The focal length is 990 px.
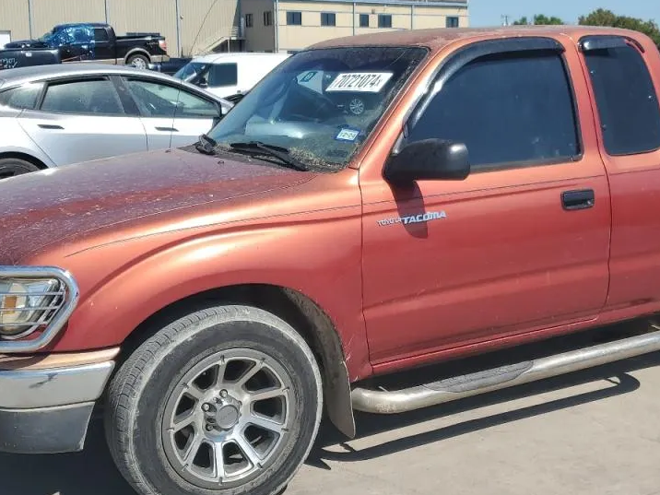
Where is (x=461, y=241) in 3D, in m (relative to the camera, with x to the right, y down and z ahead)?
(0.57, -0.03, 4.28)

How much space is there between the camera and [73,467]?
14.7 feet

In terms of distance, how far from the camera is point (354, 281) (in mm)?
4082

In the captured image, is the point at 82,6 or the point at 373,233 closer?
the point at 373,233

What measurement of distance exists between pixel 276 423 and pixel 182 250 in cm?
80

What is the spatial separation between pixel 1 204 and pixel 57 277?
816 millimetres

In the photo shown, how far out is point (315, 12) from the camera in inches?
2395

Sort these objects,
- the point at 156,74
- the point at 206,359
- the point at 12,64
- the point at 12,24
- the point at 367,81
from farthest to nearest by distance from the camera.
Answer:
the point at 12,24, the point at 12,64, the point at 156,74, the point at 367,81, the point at 206,359

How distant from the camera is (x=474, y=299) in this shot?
439 cm

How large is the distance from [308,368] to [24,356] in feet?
3.55

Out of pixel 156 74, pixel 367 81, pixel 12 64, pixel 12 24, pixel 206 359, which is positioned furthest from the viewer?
pixel 12 24

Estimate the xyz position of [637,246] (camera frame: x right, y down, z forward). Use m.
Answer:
(1.53, -0.01, 4.82)

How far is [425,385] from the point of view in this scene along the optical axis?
4.27 m

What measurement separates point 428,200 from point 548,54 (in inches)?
44.2

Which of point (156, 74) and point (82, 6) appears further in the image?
point (82, 6)

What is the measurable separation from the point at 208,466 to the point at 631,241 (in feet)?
7.64

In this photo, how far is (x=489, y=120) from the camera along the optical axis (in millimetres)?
4541

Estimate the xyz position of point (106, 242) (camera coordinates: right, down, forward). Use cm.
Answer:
(-81, -2, 362)

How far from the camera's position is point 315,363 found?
4058 millimetres

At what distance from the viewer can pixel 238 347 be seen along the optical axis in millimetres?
3792

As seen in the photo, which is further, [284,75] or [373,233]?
[284,75]

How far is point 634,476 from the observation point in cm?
425

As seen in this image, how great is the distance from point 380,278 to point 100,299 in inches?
46.7
